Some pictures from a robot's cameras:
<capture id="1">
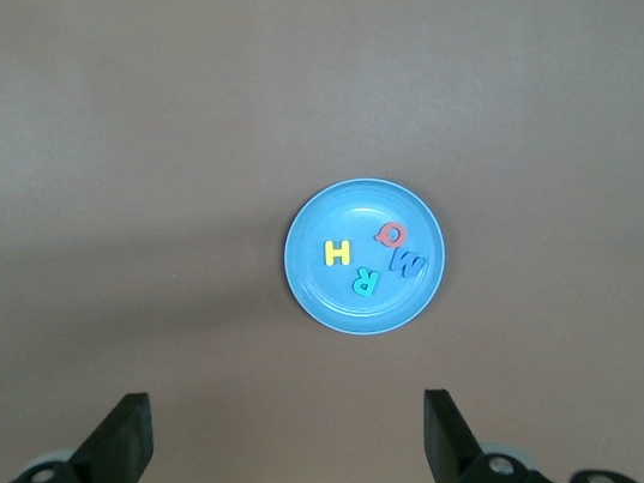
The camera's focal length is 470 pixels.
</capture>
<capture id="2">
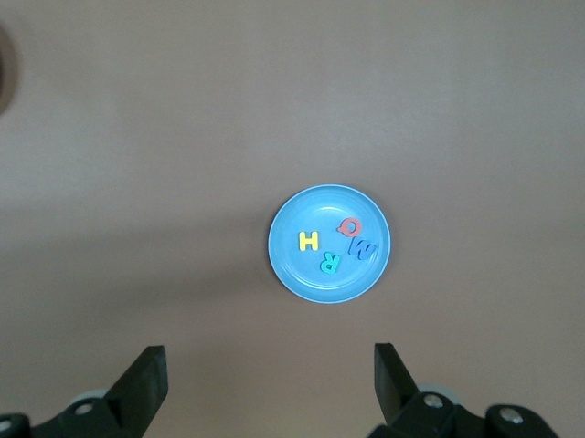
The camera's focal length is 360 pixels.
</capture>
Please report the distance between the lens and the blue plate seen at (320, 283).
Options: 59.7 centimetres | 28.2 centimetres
59.7 centimetres
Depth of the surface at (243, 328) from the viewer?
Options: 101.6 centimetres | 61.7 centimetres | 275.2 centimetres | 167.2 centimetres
61.7 centimetres
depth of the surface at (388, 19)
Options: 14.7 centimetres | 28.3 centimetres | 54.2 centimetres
54.2 centimetres
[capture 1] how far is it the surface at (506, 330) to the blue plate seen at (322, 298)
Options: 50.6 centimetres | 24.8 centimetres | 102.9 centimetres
24.8 centimetres
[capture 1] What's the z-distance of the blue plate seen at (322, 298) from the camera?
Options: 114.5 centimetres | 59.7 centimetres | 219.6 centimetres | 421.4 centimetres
59.7 centimetres
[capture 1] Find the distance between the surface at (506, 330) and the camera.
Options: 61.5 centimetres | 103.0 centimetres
61.5 centimetres
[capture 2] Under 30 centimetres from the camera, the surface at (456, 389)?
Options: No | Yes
No
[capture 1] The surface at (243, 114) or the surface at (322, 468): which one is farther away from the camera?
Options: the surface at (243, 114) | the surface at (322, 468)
the surface at (322, 468)
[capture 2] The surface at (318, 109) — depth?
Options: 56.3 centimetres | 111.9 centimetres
56.3 centimetres
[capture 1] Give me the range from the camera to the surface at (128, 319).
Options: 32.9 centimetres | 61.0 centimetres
61.0 centimetres
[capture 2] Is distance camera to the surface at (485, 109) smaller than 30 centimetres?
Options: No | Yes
No
